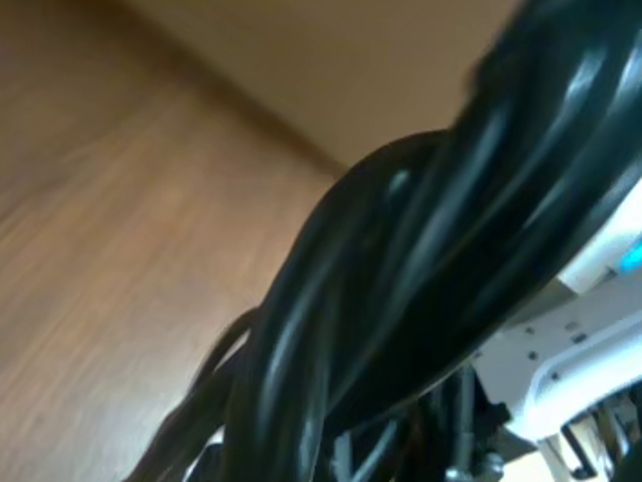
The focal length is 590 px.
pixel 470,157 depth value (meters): 0.091
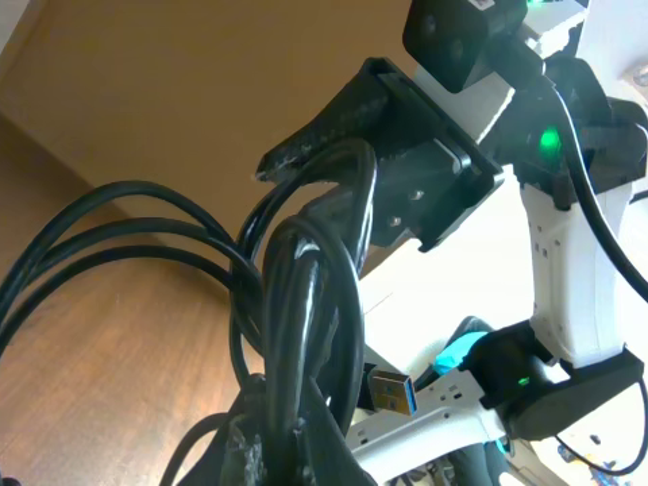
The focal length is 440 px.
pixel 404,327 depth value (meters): 2.868
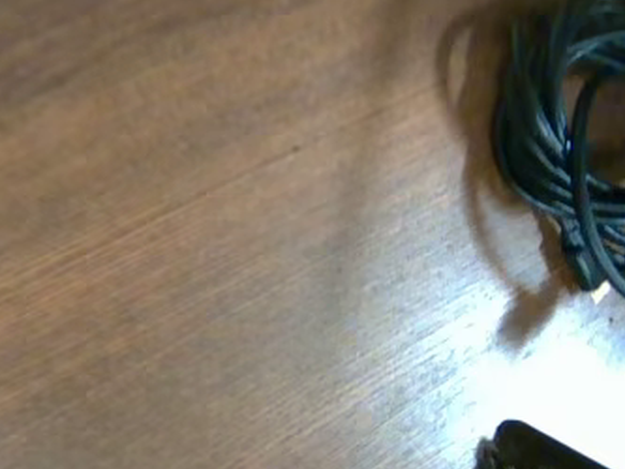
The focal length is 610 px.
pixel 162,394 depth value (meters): 0.230
